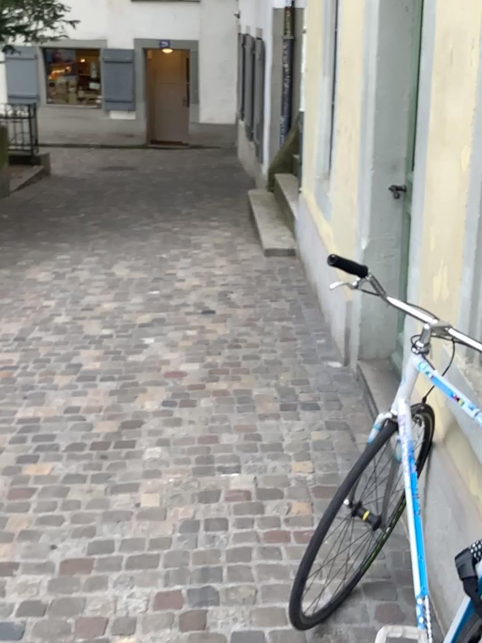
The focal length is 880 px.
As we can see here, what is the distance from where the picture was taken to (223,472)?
3333 millimetres

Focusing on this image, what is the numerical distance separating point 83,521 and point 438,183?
161 centimetres

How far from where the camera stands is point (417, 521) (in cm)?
256

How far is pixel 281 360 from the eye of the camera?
4.50 m

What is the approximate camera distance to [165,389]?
4195 millimetres

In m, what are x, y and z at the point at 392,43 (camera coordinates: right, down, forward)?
(0.66, -1.21, 3.77)

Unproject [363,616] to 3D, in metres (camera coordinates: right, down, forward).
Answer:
(0.33, 0.80, 2.44)

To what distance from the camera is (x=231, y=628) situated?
2423 mm

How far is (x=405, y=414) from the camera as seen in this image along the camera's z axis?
2.27 metres

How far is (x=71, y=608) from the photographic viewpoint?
8.31ft

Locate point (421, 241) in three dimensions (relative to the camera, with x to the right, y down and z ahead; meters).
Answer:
(0.57, -0.25, 2.75)

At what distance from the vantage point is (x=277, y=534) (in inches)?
114

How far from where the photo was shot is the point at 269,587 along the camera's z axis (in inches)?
102
